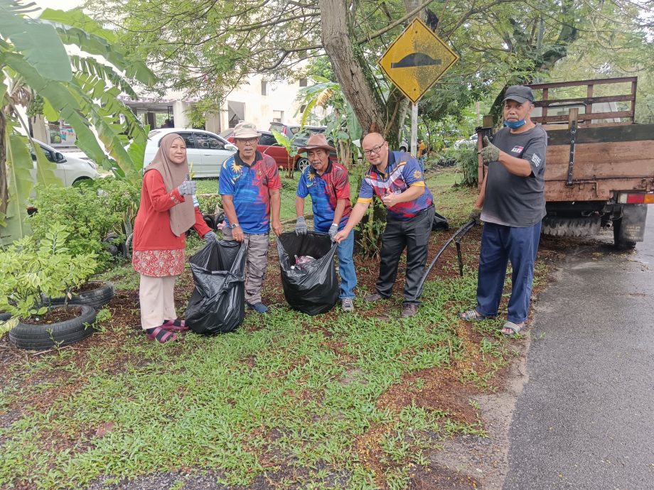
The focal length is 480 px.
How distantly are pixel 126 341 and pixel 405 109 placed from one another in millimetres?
4233

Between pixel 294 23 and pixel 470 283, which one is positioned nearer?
pixel 470 283

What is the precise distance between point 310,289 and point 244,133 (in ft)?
4.92

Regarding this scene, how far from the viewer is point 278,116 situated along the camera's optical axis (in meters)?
32.3

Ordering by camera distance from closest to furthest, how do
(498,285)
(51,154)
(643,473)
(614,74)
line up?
1. (643,473)
2. (498,285)
3. (51,154)
4. (614,74)

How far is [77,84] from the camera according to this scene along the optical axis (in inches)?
163

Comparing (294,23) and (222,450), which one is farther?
(294,23)

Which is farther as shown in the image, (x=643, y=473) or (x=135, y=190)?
(x=135, y=190)

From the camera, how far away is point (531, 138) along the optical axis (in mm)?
3664

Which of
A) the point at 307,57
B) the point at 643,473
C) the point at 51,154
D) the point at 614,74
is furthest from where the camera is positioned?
the point at 614,74

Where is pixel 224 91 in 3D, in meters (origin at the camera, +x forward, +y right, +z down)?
(6.90, -1.49, -2.23)

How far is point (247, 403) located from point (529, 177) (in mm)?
2716

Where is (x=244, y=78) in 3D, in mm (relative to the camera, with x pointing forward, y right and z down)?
(7234, -1248, -2535)

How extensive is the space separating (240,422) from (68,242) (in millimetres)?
2864

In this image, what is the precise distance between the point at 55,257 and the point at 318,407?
91.4 inches

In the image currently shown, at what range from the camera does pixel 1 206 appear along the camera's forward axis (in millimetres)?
4449

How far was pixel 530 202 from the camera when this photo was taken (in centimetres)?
381

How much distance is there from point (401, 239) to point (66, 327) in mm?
2989

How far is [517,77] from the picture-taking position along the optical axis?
6.93 meters

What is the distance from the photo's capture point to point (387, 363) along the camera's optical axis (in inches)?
140

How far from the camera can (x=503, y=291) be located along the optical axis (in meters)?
5.14

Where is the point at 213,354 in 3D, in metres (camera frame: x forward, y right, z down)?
(3.71, -0.89, 0.86)

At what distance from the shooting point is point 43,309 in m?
3.73
